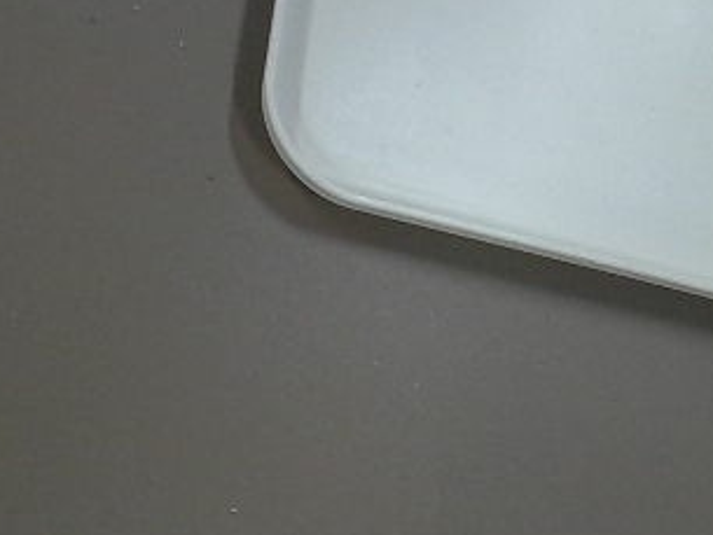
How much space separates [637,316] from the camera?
0.378 metres

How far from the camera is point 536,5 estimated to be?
39.6 cm

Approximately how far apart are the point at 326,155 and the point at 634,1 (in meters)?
0.143

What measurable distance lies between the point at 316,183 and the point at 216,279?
43 mm

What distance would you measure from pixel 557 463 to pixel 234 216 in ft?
0.421

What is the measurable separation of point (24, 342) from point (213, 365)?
2.17 inches

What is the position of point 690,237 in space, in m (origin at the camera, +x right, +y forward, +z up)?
(0.114, 0.393, 0.010)

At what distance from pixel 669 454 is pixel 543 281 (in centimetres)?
7.0

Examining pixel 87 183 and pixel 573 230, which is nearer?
pixel 87 183

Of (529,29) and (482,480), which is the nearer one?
(482,480)

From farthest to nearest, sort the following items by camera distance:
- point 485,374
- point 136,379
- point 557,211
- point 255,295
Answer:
point 557,211, point 485,374, point 255,295, point 136,379

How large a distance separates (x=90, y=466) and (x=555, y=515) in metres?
0.147

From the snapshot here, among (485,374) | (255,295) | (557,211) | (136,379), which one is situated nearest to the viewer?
(136,379)

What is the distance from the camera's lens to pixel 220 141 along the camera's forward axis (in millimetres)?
334

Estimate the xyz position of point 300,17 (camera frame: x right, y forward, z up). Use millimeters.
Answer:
(-18, 354, 80)

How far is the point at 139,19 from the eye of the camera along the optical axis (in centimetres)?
33.5

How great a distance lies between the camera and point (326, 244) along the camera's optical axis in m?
0.339

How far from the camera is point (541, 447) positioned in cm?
35.0

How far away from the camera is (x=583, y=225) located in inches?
14.83

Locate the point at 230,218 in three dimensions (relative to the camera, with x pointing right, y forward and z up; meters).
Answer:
(-0.038, 0.328, 0.015)

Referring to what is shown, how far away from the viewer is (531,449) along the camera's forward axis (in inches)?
13.71

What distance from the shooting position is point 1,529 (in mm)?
278
